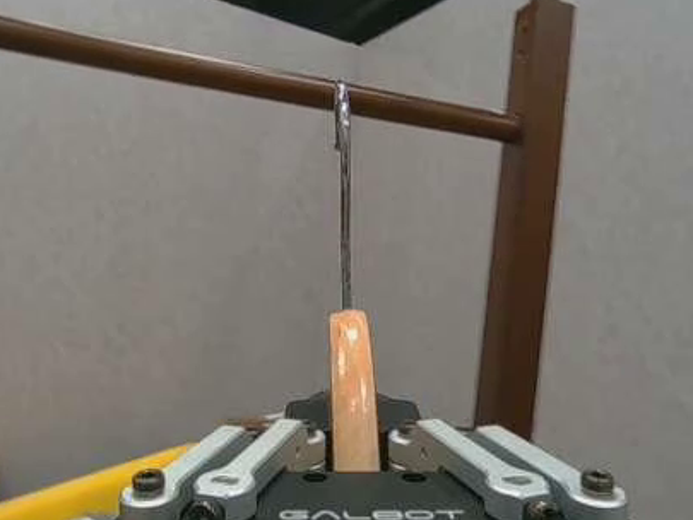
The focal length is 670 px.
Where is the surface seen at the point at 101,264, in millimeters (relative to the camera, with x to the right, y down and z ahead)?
(-532, 9, 1436)

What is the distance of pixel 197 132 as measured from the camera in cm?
153.3

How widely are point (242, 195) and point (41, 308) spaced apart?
509 millimetres

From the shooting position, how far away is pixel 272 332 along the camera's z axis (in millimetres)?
1594

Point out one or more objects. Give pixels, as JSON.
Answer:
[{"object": "hook", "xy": [341, 171]}]

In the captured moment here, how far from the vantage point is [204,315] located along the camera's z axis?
5.047ft

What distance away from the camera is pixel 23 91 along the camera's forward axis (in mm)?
1359

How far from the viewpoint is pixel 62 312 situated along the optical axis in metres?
1.395

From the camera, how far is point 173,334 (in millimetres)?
1507

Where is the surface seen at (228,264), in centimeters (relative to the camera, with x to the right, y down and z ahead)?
(-27.7, 1.0, 156.5)

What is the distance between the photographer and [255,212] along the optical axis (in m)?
1.588

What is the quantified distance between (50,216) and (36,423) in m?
0.437

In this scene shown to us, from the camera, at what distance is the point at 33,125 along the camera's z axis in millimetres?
1366
